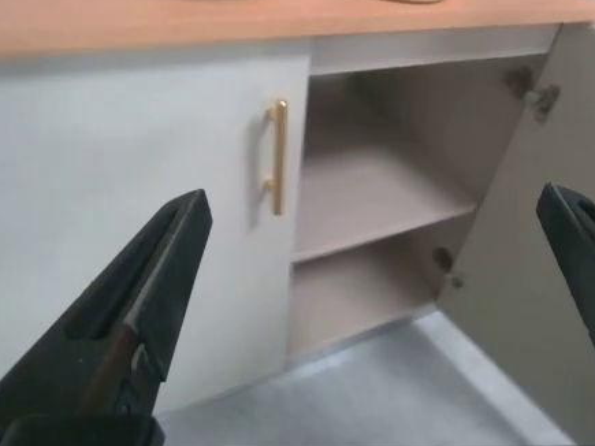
The distance from the camera to the point at (281,282) is 0.634 metres.
The distance from the camera to the point at (238,303) is 0.626 metres.
The point at (85,54) is at a depth of 0.320 metres.
From the look of it, the point at (301,382) is 0.926 metres from the camera.
Between the point at (134,25) and the point at (469,428), the nearer to the camera turns out to be the point at (134,25).
